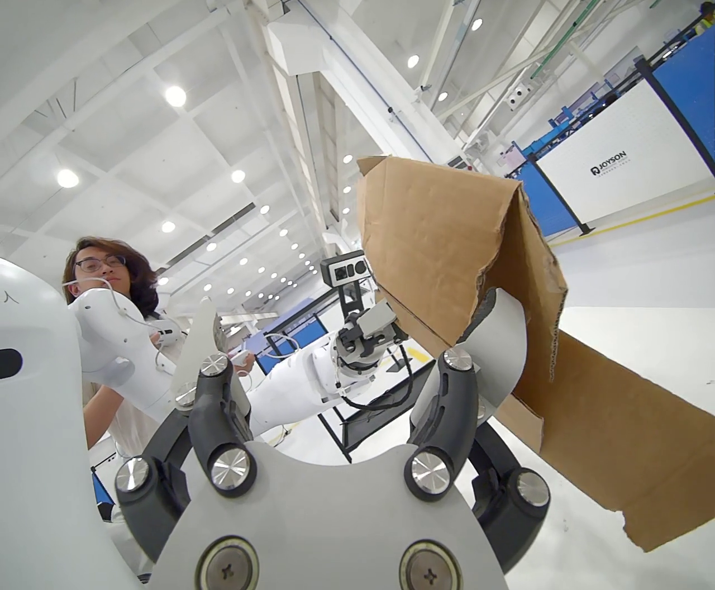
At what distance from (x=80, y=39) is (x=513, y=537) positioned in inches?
95.95

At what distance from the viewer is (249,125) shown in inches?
123.51

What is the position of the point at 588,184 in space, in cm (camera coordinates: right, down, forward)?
(249.7, -103.8, 243.8)

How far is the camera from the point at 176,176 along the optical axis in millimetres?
3082

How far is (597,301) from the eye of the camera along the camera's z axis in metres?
1.684

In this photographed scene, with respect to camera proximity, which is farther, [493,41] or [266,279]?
[266,279]

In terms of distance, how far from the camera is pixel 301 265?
6075 millimetres

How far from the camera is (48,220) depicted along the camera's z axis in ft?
8.178

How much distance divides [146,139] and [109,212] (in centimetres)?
96.3

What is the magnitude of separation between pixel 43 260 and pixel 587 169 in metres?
5.685

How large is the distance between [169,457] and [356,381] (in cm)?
31.2

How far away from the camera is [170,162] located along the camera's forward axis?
2891 millimetres

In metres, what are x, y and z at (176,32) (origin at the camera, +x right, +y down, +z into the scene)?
(-1.215, -1.935, 1.867)

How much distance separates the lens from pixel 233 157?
337.4 centimetres

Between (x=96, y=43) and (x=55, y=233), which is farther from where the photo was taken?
(x=55, y=233)

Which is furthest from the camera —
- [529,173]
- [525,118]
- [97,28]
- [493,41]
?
[525,118]

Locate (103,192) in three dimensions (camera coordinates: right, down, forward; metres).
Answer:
(-2.408, -0.986, 2.661)

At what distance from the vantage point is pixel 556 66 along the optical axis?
10.794ft

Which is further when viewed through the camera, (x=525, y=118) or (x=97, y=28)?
(x=525, y=118)

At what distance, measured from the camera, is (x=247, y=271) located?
5.738 m

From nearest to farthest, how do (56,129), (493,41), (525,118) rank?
(56,129) < (493,41) < (525,118)

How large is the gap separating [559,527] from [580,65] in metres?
5.142

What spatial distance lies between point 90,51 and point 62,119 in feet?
2.479
